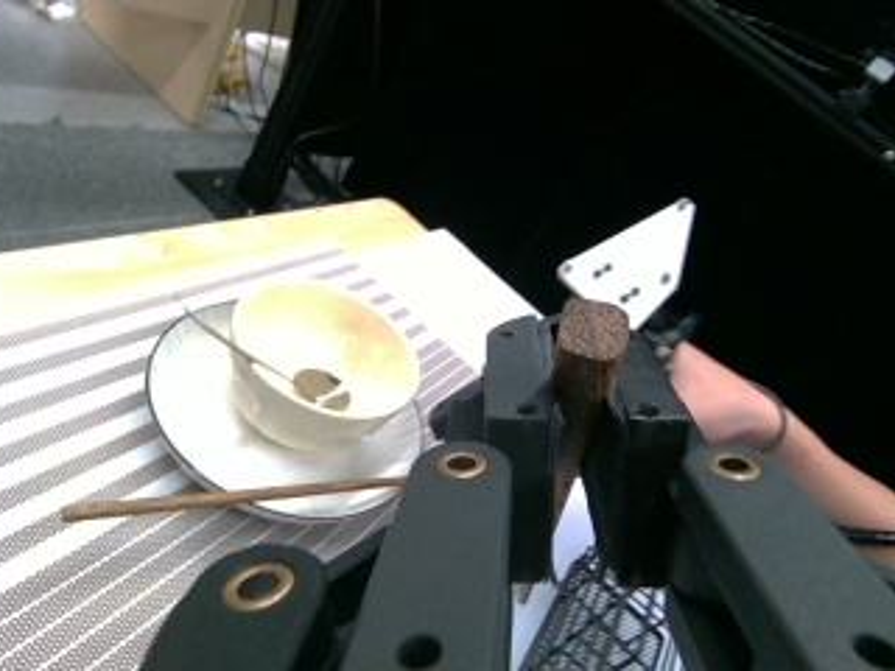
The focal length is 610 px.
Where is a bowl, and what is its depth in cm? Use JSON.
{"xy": [306, 325], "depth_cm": 42.1}
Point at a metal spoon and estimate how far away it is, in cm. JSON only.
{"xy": [314, 384], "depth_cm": 40.5}
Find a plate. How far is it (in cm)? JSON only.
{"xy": [233, 459], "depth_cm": 35.9}
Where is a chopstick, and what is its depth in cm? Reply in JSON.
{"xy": [79, 510], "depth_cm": 27.6}
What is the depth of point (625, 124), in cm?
132.4
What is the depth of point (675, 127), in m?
1.278
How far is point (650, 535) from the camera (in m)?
0.081
